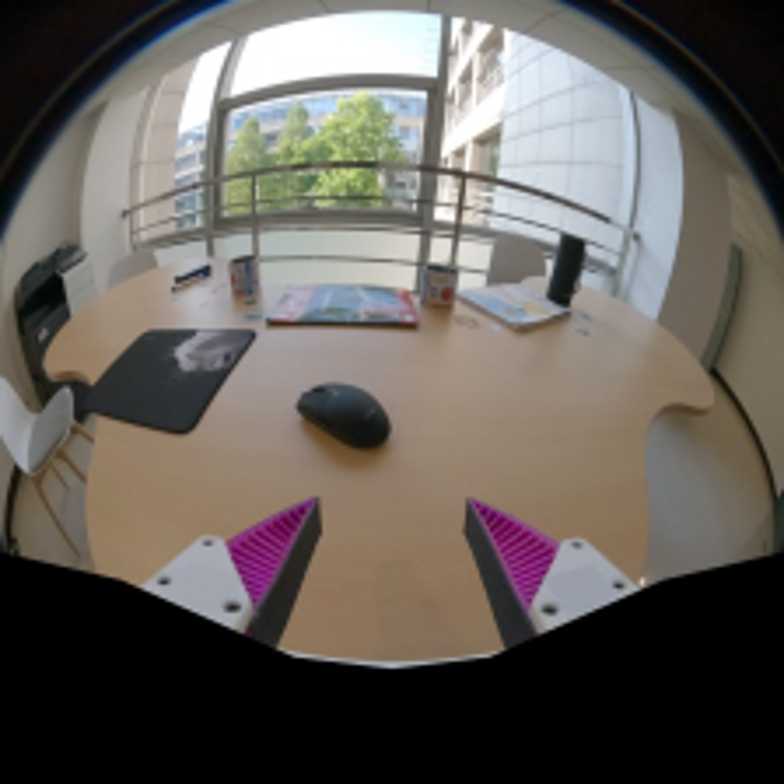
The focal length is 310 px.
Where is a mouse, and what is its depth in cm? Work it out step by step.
Pixel: (351, 414)
Opposite edges: (333, 437), (357, 390)
Size in the image = √((357 - 333)² + (437 - 390)²) = 53 px
Physical size ≈ 5.5 cm
Depth = focal length × physical size / size in the image = 310 × 5.5 / 53 = 32.2 cm
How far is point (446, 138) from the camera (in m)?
1.32
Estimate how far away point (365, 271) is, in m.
1.91
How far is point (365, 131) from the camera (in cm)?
133.9
